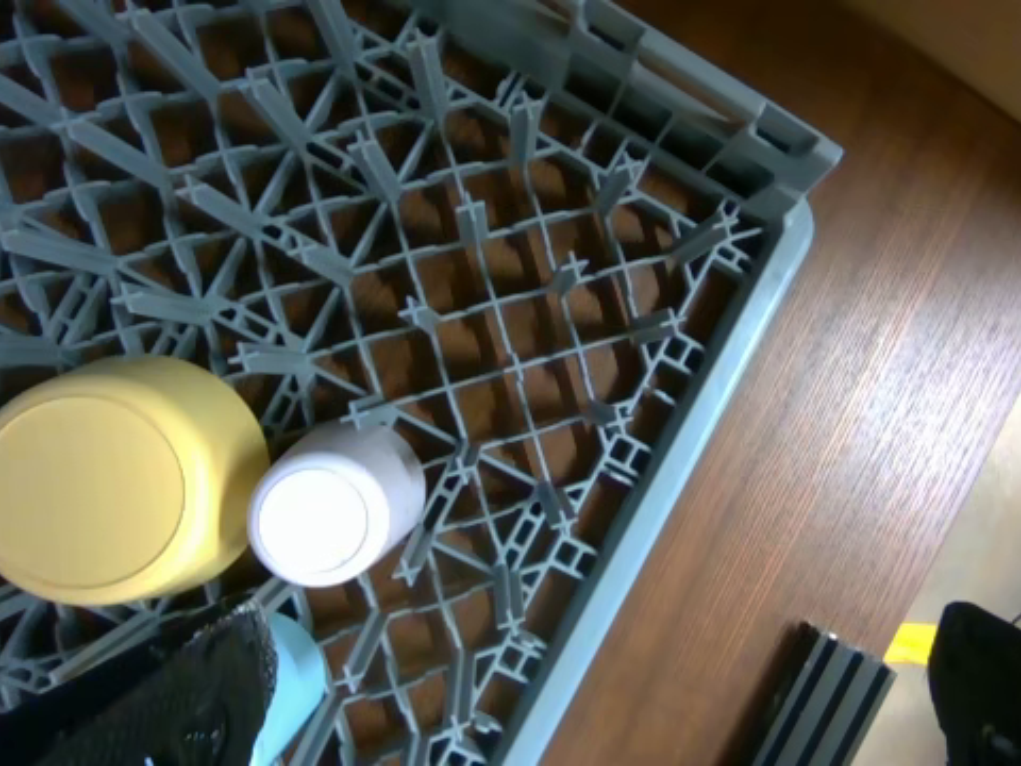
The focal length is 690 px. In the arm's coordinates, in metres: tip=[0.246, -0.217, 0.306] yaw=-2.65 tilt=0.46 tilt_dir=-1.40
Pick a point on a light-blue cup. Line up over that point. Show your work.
Light-blue cup: at (298, 690)
Going straight down, the gripper lands at: (519, 446)
Offset right in the picture: about -0.108 m
Offset up in the picture: about -0.115 m
Picture right, in the arm's axes = (cos(yaw), sin(yaw)) = (cos(-2.65), sin(-2.65)) = (-0.882, -0.472)
Picture up, in the arm's axes = (-sin(yaw), cos(yaw)) = (0.472, -0.882)
Move = offset right * picture right + offset up * picture up = -0.108 * (-0.882, -0.472) + (-0.115) * (0.472, -0.882) = (0.041, 0.152) m
New position = tip + move = (0.246, -0.217) + (0.041, 0.152) = (0.287, -0.065) m
Length of the move = sqrt(0.041^2 + 0.152^2) = 0.157 m
Lined up before moving (within 0.02 m)? 0.157 >= 0.02, so no
